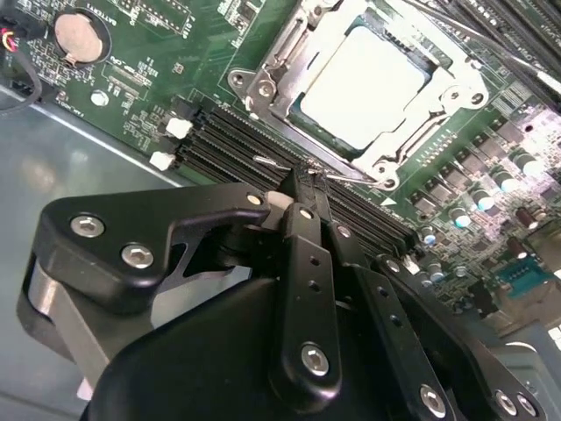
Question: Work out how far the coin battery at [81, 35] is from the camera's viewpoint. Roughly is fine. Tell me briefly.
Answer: 15 centimetres, roughly.

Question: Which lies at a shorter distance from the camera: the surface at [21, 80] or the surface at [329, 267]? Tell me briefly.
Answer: The surface at [329, 267] is nearer.

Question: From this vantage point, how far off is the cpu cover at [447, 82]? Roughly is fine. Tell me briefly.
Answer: I'd estimate 15 centimetres.

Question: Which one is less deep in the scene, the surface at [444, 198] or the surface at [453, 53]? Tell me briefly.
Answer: The surface at [453, 53] is nearer the lens.

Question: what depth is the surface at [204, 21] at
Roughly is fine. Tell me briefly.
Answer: The camera is 15 centimetres from the surface at [204, 21].

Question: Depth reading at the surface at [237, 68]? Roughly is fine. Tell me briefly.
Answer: Roughly 16 centimetres from the viewpoint.

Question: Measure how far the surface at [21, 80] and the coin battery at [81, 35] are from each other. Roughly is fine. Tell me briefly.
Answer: roughly 4 centimetres

